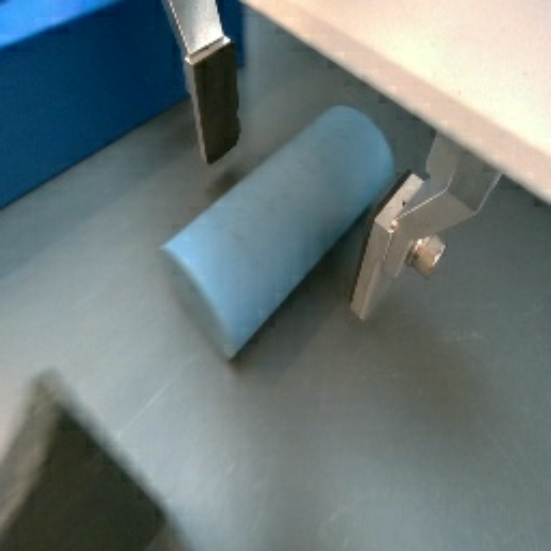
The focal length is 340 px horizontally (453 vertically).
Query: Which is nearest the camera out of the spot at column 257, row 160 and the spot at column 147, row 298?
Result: spot at column 147, row 298
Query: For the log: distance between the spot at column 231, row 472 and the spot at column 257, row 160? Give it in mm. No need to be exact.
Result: 120
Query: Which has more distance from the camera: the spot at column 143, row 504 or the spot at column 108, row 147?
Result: spot at column 108, row 147
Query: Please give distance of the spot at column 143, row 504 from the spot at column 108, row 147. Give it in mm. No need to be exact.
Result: 149
